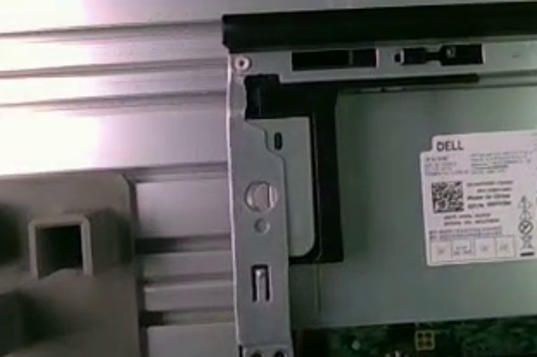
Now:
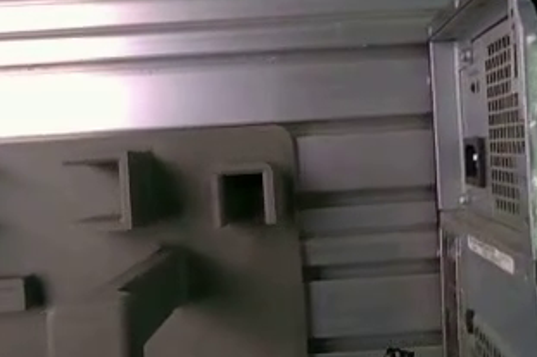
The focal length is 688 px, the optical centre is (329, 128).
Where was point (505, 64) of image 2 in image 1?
hidden
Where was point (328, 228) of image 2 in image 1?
[167, 273]
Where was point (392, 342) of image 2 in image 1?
out of view
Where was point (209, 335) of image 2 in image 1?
out of view
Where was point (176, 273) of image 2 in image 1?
[7, 321]
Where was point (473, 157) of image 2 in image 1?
hidden
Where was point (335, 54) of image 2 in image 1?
[173, 101]
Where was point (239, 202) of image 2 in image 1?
[69, 251]
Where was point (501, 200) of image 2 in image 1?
hidden
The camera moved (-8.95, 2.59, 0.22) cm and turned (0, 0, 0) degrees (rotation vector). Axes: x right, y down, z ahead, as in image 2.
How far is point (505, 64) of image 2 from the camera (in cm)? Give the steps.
Same point in image 1: hidden, so can't triangulate
Estimated depth ≈ 27.8 cm
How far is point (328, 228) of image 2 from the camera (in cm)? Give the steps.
Same point in image 1: (167, 273)
Lens distortion: small
Without the rotation = (167, 273) rotated by (0, 0, 0) degrees = (167, 273)
Shift in x = 167 - 328 = -161 px
Pixels from centre = 167 - 329 = -162 px
Depth = (focal length · move right - pixels from centre · move ahead) / shift = (688 · (-8.95) - (-162) · 0.22) / (-161) = (-6157.6 - (-35.64)) / (-161) = -6121.96 / (-161) = 38.0 cm
